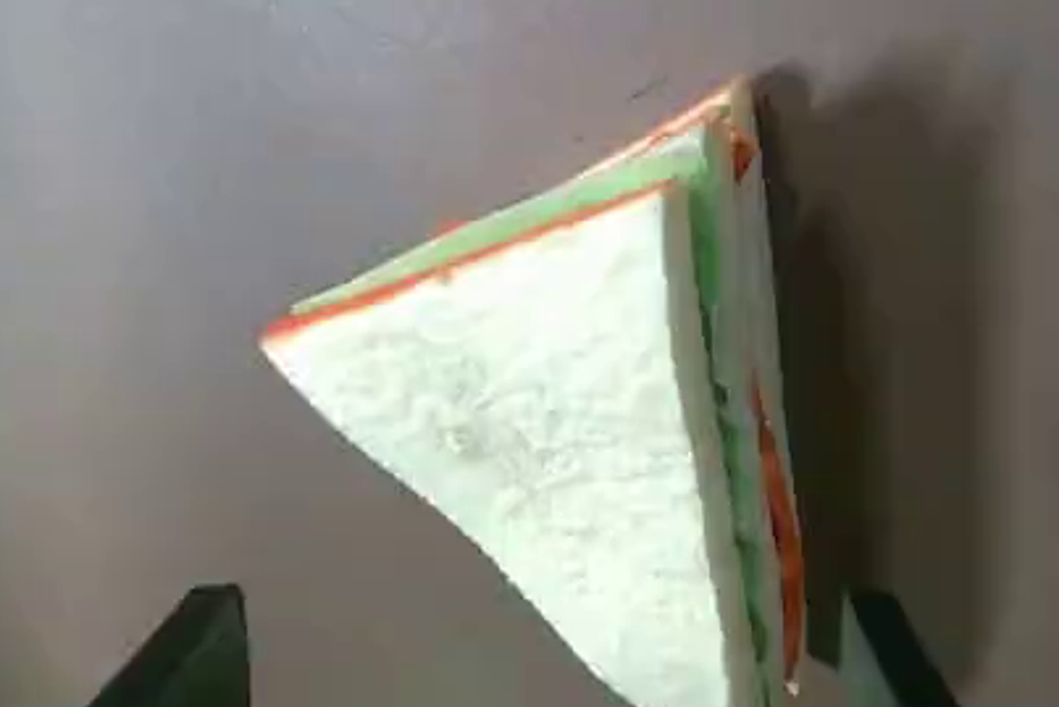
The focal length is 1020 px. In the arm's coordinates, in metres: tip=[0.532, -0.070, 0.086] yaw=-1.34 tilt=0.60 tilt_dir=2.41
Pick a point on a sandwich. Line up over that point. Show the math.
Sandwich: pixel (555, 429)
Going straight down, the gripper lands at: (665, 464)
Error right in the image ≈ -0.024 m
Error up in the image ≈ 0.000 m
Image right, in the arm's axes = (cos(yaw), sin(yaw)) = (cos(-1.34), sin(-1.34)) = (0.229, -0.973)
Image up, in the arm's axes = (-sin(yaw), cos(yaw)) = (0.973, 0.229)
Move = error right × image right + error up × image up = -0.024 × (0.229, -0.973) + 0.000 × (0.973, 0.229) = (-0.005, 0.023) m
New position = tip + move = (0.532, -0.070) + (-0.005, 0.023) = (0.527, -0.047) m
Length of the move = √((-0.005)² + 0.023²) = 0.024 m
Lined up before the move (within 0.02 m)? 0.024 ≥ 0.02, so no
